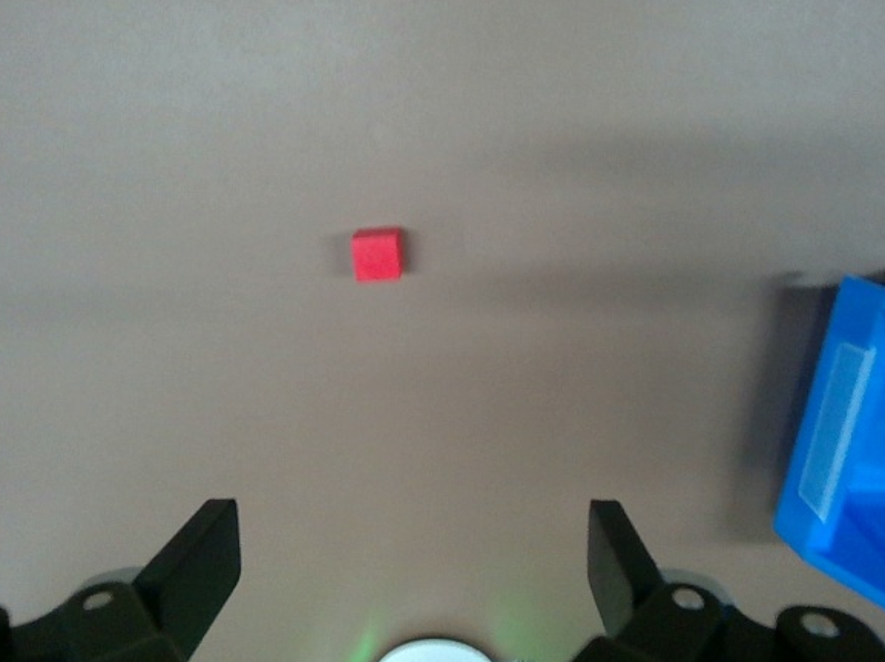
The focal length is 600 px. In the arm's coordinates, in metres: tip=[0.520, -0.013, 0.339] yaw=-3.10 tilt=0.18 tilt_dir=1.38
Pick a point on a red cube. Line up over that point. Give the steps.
Red cube: pixel (379, 255)
Going straight down, the gripper lands at: (455, 283)
Gap right in the image ≈ -0.056 m
Gap up in the image ≈ 0.029 m
Image right, in the arm's axes = (cos(yaw), sin(yaw)) = (cos(-3.10), sin(-3.10)) = (-0.999, -0.042)
Image up, in the arm's axes = (-sin(yaw), cos(yaw)) = (0.042, -0.999)
Move = gap right * image right + gap up * image up = -0.056 * (-0.999, -0.042) + 0.029 * (0.042, -0.999) = (0.057, -0.027) m
New position = tip + move = (0.520, -0.013) + (0.057, -0.027) = (0.577, -0.040) m
Distance to move = sqrt(0.057^2 + (-0.027)^2) = 0.063 m
Lined up before moving (within 0.02 m)? 0.063 >= 0.02, so no
